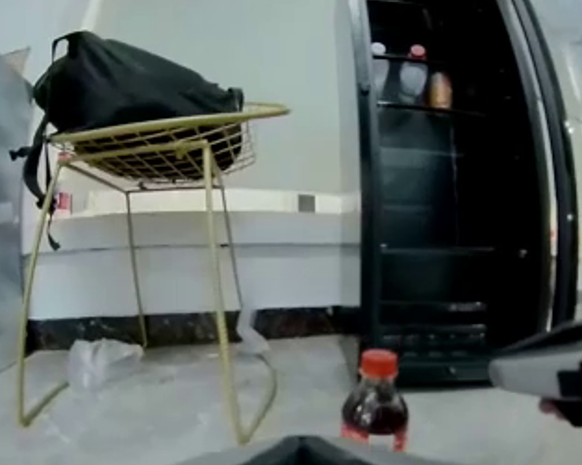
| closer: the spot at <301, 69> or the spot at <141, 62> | the spot at <141, 62> |
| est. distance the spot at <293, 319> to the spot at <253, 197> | 46.5 cm |
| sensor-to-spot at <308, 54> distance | 117.9 cm |
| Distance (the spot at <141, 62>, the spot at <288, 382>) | 63.4 cm |
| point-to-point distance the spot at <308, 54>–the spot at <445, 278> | 108.9 cm |
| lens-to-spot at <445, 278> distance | 63.5 cm |
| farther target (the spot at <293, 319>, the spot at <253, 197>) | the spot at <253, 197> |
